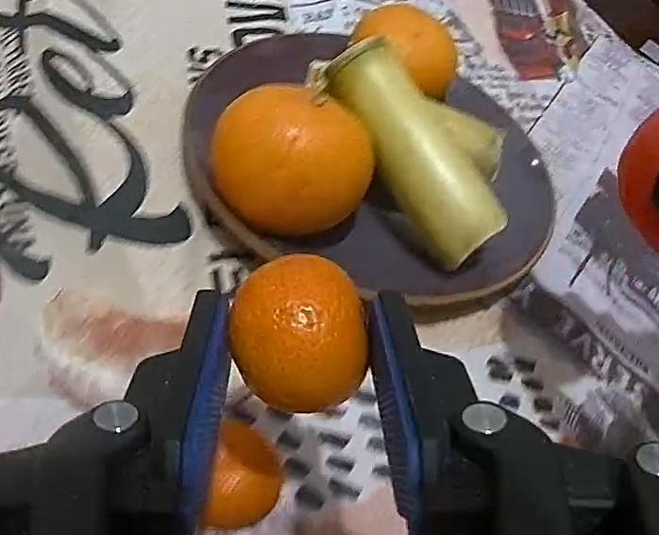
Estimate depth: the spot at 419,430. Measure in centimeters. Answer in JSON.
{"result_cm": 7.9}

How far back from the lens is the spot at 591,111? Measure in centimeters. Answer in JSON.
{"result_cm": 36.7}

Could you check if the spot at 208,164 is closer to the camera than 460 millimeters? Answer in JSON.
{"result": true}

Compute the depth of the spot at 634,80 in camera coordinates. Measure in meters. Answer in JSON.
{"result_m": 0.402}

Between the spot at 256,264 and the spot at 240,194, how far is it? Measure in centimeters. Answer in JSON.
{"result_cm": 3.8}

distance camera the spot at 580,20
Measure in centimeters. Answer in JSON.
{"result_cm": 44.4}

